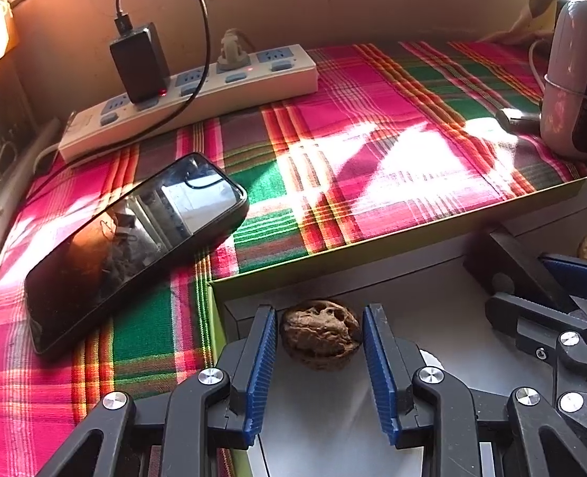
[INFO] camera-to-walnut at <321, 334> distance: 11.1 centimeters
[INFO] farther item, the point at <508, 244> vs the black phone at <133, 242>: the black phone at <133, 242>
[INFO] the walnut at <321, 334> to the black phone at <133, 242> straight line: 12.3 centimeters
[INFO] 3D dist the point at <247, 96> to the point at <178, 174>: 10.2 centimeters
